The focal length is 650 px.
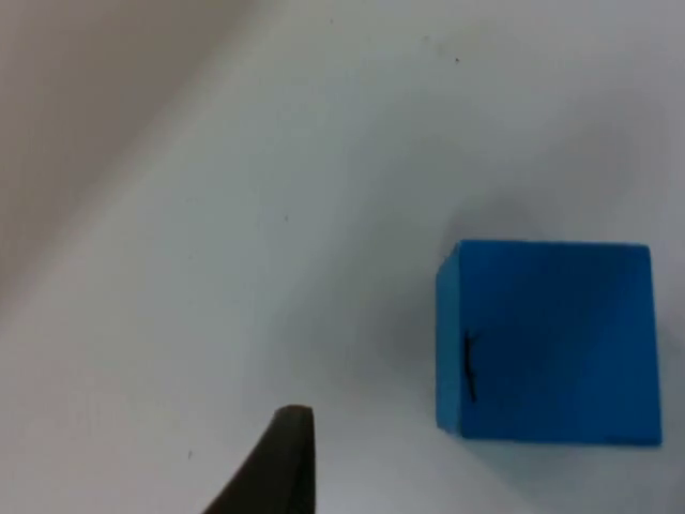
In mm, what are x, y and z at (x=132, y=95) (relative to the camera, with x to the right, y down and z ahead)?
(-72, -62, 227)

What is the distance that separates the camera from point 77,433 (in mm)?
206

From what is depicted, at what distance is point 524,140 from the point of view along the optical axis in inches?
8.76

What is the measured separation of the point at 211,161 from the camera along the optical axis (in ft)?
0.730

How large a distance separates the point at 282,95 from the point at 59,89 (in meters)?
0.077

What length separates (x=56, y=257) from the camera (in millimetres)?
217

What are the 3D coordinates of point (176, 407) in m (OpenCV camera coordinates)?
(-0.052, 0.042, 0.207)

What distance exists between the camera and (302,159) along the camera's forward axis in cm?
22.2

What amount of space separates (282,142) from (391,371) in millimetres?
86

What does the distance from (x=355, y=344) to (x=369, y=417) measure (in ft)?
0.076

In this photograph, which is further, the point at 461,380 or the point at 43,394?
the point at 43,394

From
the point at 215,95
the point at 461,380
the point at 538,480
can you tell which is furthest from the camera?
the point at 215,95

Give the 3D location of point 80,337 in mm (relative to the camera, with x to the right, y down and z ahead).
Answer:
(-84, 20, 212)

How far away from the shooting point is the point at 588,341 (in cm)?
16.1

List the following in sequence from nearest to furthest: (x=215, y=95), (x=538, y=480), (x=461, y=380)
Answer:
(x=461, y=380), (x=538, y=480), (x=215, y=95)

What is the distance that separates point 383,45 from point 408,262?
3.07 inches

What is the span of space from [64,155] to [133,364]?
0.248ft

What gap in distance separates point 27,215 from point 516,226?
16.3 centimetres

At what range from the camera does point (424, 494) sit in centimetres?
20.1

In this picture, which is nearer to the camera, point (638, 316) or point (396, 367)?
point (638, 316)

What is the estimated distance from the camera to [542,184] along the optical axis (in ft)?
0.720

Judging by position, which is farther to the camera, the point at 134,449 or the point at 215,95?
the point at 215,95

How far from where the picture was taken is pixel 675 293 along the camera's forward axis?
21.2 centimetres
